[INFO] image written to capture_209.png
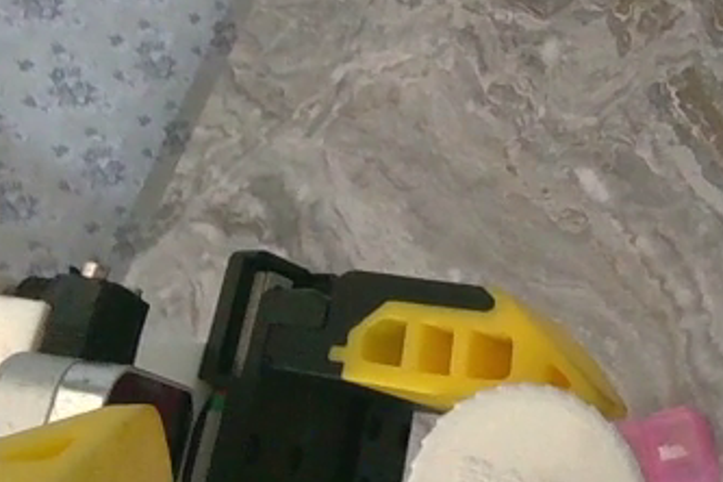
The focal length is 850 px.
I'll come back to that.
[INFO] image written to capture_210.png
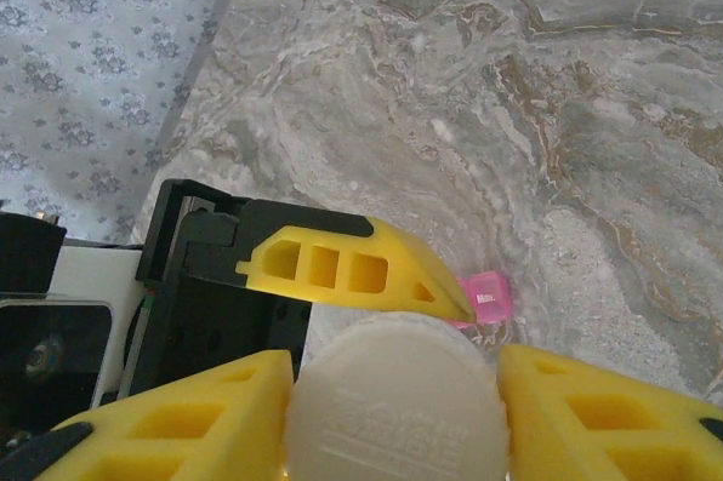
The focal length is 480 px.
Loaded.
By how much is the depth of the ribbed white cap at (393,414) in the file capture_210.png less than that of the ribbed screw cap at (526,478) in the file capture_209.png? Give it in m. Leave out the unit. 0.059
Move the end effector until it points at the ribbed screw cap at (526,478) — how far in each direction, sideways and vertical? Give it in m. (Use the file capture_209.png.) right by 0.009 / down by 0.044
